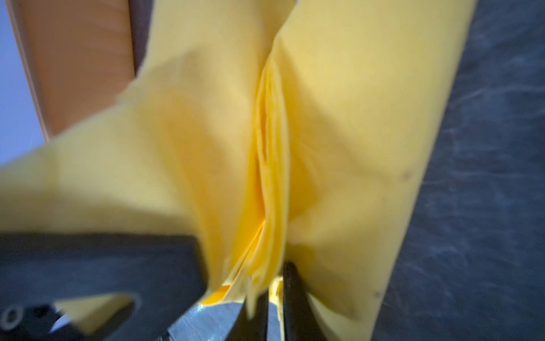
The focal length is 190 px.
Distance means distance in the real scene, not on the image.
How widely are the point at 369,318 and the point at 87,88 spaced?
0.232m

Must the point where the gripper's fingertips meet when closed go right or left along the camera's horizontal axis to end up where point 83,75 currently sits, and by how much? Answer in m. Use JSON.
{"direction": "left", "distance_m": 0.148}

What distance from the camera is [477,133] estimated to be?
5.0 centimetres

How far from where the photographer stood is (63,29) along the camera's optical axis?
13.2cm

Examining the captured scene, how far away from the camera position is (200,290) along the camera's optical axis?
51mm

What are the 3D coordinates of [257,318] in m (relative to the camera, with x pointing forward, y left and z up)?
(0.064, 0.006, -0.048)

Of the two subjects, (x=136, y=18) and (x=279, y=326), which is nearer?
(x=279, y=326)

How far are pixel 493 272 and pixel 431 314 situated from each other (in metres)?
0.023

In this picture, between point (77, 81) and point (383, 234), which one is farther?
point (77, 81)

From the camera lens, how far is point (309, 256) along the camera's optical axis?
3.19 inches

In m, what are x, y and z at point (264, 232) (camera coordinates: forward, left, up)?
(0.082, 0.005, -0.028)

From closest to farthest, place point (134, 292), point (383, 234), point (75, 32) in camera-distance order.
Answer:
point (134, 292), point (383, 234), point (75, 32)

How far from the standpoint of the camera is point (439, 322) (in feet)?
0.207

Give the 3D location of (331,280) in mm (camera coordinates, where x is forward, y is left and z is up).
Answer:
(79, -23, -45)

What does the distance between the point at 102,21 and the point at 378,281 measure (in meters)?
0.238

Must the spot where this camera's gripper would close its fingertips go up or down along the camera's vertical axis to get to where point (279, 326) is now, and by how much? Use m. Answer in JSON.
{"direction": "down", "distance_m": 0.039}

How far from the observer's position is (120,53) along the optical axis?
0.163 m

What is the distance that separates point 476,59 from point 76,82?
0.227 m

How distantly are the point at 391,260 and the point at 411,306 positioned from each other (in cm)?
1.6

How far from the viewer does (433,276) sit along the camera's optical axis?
0.062 metres

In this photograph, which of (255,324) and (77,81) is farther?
(77,81)

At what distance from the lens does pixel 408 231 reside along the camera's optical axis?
64 millimetres

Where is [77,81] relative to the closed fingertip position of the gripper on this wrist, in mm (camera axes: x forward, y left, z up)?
(51, 150, 109)

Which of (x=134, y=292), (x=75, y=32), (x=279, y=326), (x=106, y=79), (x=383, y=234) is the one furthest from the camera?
(x=106, y=79)

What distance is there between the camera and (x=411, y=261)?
0.065m

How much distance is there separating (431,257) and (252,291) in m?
0.063

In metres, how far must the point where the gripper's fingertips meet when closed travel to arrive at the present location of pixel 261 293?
0.019
